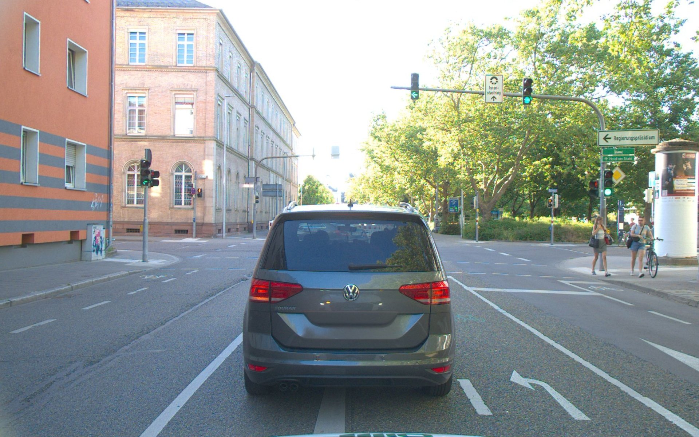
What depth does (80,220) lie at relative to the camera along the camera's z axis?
17.7m

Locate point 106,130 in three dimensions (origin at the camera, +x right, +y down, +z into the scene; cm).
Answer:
(-825, -266, 1951)

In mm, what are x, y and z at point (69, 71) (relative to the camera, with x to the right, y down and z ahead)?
(-8479, -4056, 17455)

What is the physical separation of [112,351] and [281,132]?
2471 inches

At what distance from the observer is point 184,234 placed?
36.8 meters

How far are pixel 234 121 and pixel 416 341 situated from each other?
4040cm

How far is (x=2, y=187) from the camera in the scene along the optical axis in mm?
13812

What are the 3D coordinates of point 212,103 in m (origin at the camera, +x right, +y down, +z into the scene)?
(-8.96, -6.61, 36.79)

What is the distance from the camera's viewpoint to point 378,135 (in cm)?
6243

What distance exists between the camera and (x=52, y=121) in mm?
15995

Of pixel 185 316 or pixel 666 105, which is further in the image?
pixel 666 105

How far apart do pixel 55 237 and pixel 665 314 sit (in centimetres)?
1499

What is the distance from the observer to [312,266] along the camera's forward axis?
14.5 feet

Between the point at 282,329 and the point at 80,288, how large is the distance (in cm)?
998

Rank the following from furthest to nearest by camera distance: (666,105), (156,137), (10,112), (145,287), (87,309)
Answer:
1. (666,105)
2. (156,137)
3. (10,112)
4. (145,287)
5. (87,309)

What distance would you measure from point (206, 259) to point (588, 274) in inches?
501

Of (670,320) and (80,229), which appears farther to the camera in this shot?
(80,229)

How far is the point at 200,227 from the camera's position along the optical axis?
36.7 meters

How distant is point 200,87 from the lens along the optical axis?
3683cm

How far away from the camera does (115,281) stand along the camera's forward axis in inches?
557

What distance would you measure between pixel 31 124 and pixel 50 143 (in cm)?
106

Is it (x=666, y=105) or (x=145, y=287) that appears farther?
(x=666, y=105)

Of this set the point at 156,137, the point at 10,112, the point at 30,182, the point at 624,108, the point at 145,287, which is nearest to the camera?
the point at 145,287
